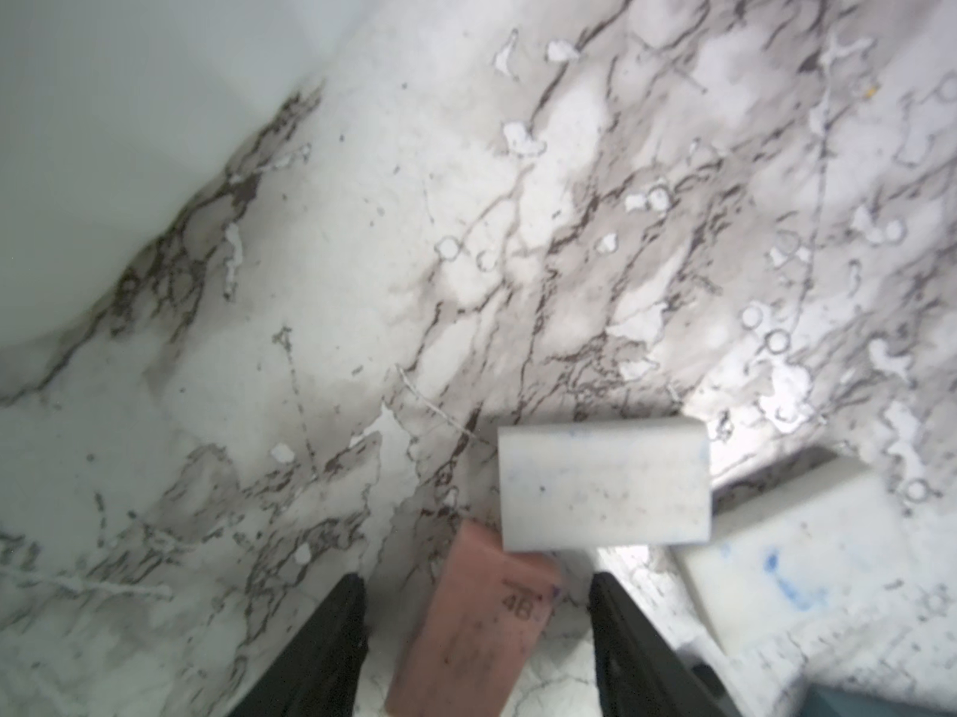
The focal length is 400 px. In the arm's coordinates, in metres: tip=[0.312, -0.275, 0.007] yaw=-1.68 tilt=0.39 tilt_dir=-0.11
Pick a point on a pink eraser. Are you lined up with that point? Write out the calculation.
Pink eraser: pixel (489, 610)
Where the gripper would land: (469, 592)
Error right in the picture ≈ 0.003 m
Error up in the picture ≈ 0.005 m (measured in the arm's xy plane; from this camera angle, the point appears below the landing spot)
Picture right, in the arm's axes = (cos(yaw), sin(yaw)) = (cos(-1.68), sin(-1.68)) = (-0.109, -0.994)
Picture up, in the arm's axes = (-sin(yaw), cos(yaw)) = (0.994, -0.109)
Move = error right × picture right + error up × picture up = 0.003 × (-0.109, -0.994) + 0.005 × (0.994, -0.109) = (0.005, -0.004) m
New position = tip + move = (0.312, -0.275) + (0.005, -0.004) = (0.317, -0.279) m
Length of the move = √(0.005² + (-0.004)²) = 0.006 m
Lined up (within 0.02 m)? 0.006 < 0.02, so yes
